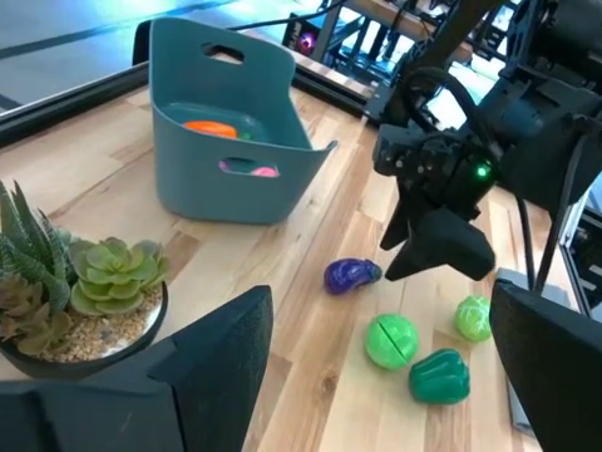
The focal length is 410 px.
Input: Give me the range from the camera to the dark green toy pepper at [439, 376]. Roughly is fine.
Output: That's 0.35 metres.
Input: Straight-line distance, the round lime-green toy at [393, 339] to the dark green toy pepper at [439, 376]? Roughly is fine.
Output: I get 0.05 metres.
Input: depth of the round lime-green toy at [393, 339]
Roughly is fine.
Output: Depth: 0.36 metres.
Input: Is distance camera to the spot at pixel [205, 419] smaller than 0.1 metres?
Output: yes
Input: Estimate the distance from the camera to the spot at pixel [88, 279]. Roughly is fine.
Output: 0.27 metres, roughly.
